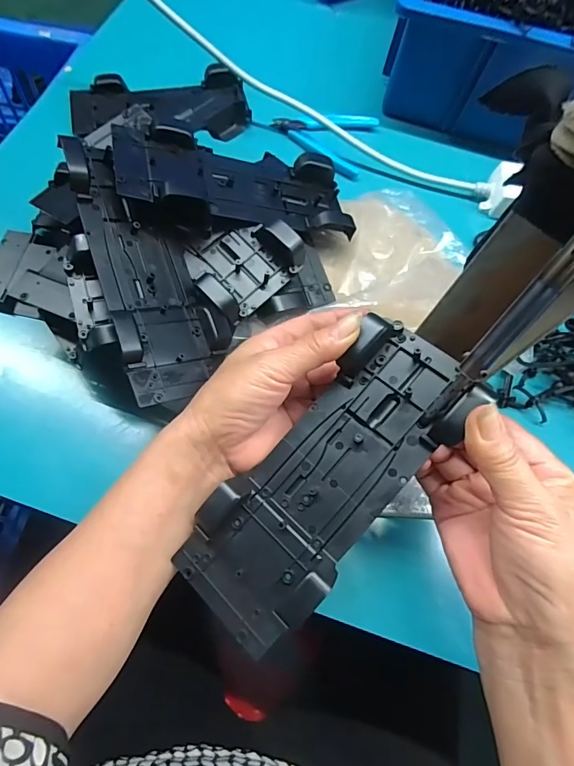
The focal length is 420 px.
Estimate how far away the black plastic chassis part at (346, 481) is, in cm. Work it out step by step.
Endpoints: (439, 349), (213, 614)
Actual size ≈ 19.4 cm
Size in the image = √((439 − 213)² + (614 − 349)²) = 348 px
Depth = focal length × actual size / size in the image = 420 × 19.4 / 348 = 23.4 cm
